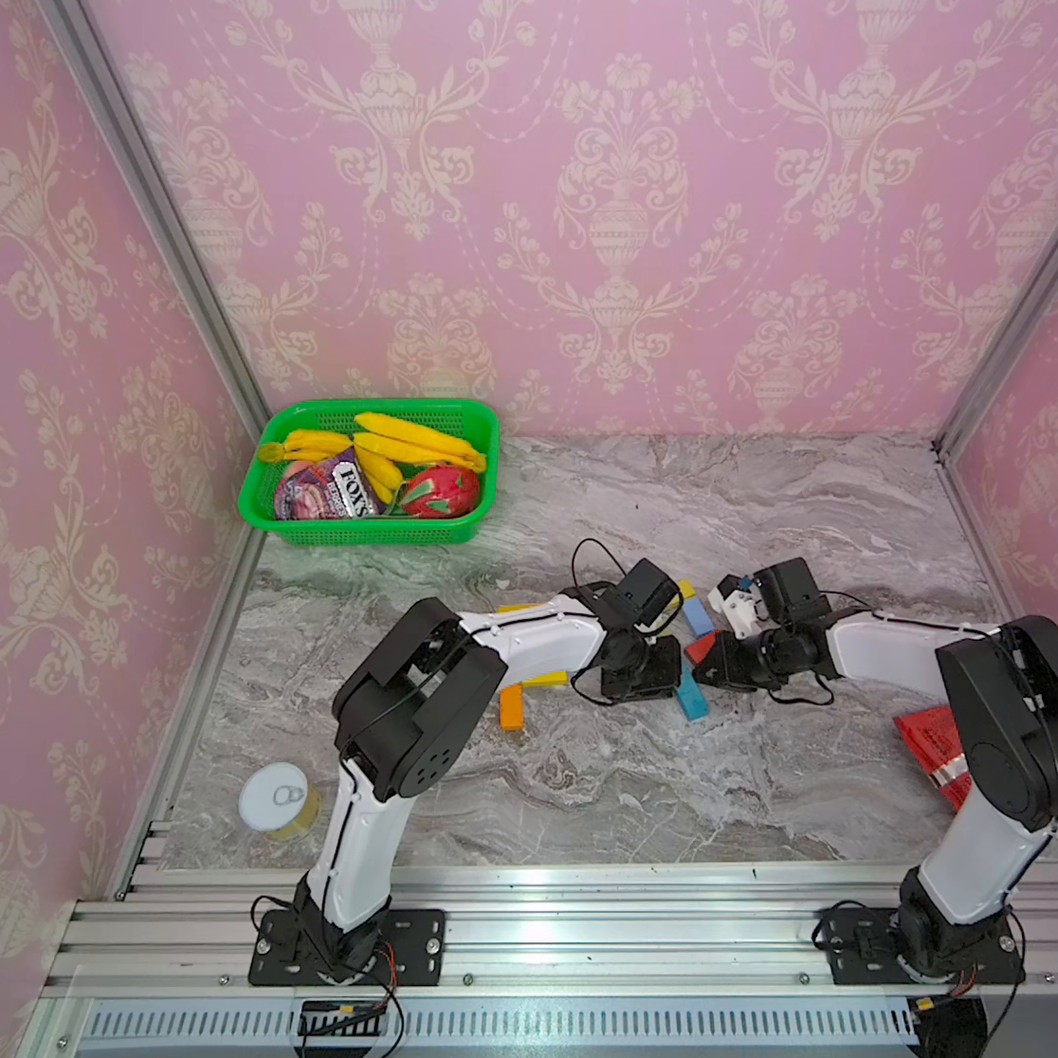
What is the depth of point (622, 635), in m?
0.72
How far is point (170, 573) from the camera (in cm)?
96.7
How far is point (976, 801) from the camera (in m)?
0.56
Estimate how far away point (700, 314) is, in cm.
105.2
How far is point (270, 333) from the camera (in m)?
1.09
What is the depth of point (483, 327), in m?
1.07
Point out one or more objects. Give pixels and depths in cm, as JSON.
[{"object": "purple snack packet", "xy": [336, 486], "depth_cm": 107.1}, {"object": "green plastic basket", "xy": [322, 471], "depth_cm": 107.2}, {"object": "red dragon fruit toy", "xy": [428, 493], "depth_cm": 105.3}, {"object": "aluminium mounting rail", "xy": [730, 963], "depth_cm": 74.7}, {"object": "yellow banana bunch", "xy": [379, 444], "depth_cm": 110.4}]
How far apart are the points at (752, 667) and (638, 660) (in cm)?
14.4
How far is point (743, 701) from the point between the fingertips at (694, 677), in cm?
7.0
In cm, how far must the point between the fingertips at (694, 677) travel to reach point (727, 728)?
7.8
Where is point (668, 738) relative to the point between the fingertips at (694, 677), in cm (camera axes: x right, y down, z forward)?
-4.1, 6.6, -4.9
